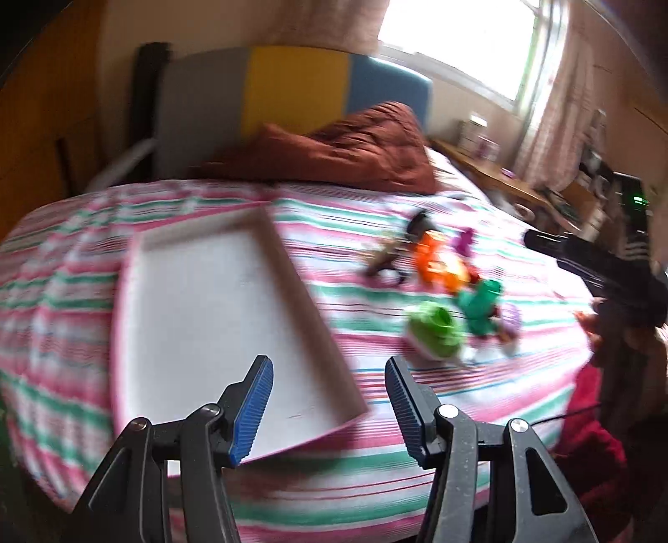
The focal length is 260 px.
Which is further off, the point at (185, 155) or the point at (512, 152)? Use a full sentence.
Out of the point at (185, 155) and the point at (512, 152), the one further from the camera is the point at (512, 152).
Camera-to-point at (466, 260) range? No need to be exact. Use a full sentence.
The point at (466, 260) has a depth from the camera of 395 millimetres.
Give an estimate of the distance between the point at (515, 123) and the point at (382, 502). No need to be exact. Use a full sentence.
Going straight from the point at (515, 123) to the point at (382, 502) covers 2008 millimetres.
Distance between the point at (308, 159) and the point at (157, 480) please
No need to be exact. Use a full sentence.
The point at (308, 159) and the point at (157, 480) sit about 458 millimetres from each other.
depth of the point at (157, 480)
No need to be exact. Use a full sentence.
The depth of the point at (157, 480) is 47 millimetres.
Which object, the point at (308, 159) or the point at (382, 502), has more distance to the camera? Use a full sentence.
As for the point at (308, 159) and the point at (382, 502), the farther away is the point at (308, 159).
